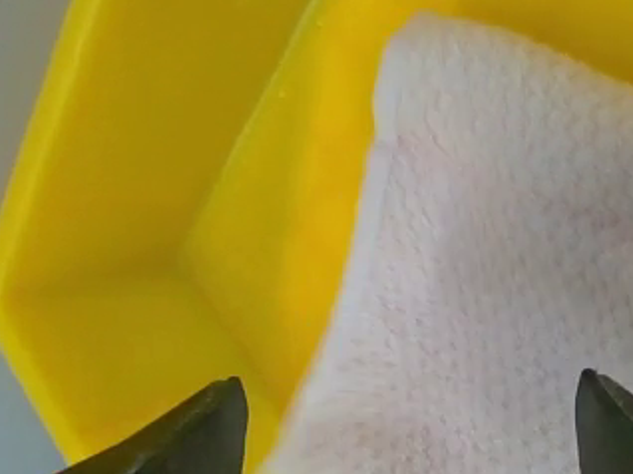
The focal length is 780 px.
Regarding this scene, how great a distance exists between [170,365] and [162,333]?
0.012 m

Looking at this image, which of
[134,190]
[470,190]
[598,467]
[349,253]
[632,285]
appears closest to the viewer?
[598,467]

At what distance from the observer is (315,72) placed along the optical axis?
22.4cm

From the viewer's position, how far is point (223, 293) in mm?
261

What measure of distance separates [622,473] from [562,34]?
0.101 meters

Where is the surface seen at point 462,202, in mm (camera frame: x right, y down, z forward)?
(34, -8, 178)

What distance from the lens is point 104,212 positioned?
23.7cm

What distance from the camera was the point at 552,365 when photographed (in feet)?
0.548

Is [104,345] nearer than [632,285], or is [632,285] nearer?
[632,285]

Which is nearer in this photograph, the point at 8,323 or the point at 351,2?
the point at 351,2

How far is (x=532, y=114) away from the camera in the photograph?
164 mm

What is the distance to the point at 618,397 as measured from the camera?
0.124m

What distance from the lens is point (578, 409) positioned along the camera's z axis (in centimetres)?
14.8

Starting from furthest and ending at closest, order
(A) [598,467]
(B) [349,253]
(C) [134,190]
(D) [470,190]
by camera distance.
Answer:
(C) [134,190]
(B) [349,253]
(D) [470,190]
(A) [598,467]

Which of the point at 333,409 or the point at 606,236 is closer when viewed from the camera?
the point at 606,236

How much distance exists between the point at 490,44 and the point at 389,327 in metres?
0.074

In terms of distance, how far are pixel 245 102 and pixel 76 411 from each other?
0.101 meters

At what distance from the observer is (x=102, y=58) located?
20.2cm

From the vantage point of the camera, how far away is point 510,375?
0.176 m

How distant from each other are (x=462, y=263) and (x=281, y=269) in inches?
3.03

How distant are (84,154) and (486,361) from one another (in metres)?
0.120

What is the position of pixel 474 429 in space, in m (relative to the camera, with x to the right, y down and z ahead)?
(0.039, 0.047, 0.185)

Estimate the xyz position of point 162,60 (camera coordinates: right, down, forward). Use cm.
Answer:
(-3.9, -4.5, 21.1)
